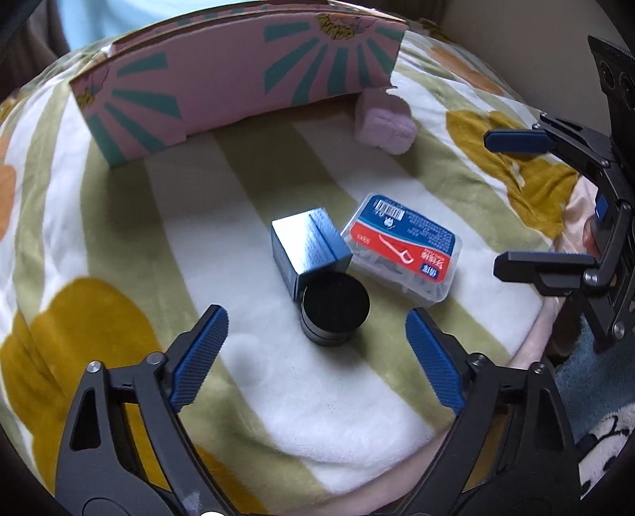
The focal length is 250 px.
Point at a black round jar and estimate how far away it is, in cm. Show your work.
Pixel: (335, 308)
Edge pixels: (306, 286), (356, 329)
Size in the image = sqrt((356 - 306)^2 + (329 - 286)^2) = 66 px
Physical size: about 3.4 cm
Distance = focal length * physical size / size in the image = 250 * 3.4 / 66 = 12.9 cm
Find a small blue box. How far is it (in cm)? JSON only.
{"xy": [310, 246], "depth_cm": 13.0}
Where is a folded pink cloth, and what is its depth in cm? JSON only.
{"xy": [385, 123], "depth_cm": 18.4}
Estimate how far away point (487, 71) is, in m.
0.53
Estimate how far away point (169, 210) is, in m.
0.16
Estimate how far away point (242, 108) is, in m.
0.18
